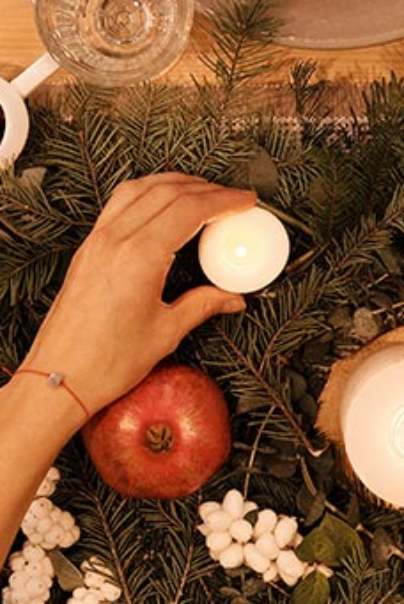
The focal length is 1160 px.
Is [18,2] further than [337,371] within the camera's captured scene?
Yes

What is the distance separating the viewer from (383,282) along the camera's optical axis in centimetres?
83

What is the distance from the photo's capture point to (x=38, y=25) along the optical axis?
926 mm

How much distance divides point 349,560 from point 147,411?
0.18 m

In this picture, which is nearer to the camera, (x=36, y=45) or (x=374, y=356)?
(x=374, y=356)

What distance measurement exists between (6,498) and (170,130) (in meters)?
0.29

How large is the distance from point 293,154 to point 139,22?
0.54ft

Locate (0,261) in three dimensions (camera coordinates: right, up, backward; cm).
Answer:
(-14, 3, -86)

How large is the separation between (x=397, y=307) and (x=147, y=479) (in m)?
0.21

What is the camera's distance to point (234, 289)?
0.80 m

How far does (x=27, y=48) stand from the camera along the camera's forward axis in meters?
0.99

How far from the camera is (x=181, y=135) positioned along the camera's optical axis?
851mm

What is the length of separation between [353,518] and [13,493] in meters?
0.24

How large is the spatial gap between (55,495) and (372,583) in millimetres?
240

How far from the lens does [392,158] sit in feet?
2.77

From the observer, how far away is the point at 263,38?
0.89 meters

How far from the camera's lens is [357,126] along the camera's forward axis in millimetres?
922

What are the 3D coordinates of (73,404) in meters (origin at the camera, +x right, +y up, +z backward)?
(-0.08, -0.07, -0.77)

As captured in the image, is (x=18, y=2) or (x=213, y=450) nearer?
(x=213, y=450)

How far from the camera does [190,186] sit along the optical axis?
0.81 metres

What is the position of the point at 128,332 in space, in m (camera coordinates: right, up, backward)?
(-0.05, -0.02, -0.78)
